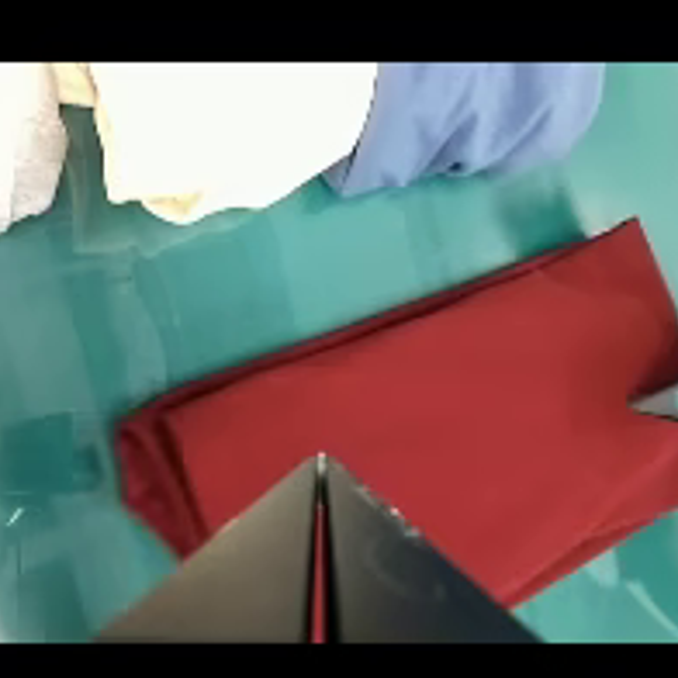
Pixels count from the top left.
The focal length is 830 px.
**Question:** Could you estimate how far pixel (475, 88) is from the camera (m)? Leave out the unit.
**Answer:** 0.451

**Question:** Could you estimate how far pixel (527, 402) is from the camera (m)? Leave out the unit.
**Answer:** 0.495

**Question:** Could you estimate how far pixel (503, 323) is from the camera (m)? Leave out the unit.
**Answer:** 0.498

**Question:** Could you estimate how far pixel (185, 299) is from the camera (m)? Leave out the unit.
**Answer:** 0.442

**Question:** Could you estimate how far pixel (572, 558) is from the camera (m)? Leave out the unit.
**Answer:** 0.502

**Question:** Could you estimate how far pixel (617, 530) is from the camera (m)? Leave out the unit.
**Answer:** 0.521

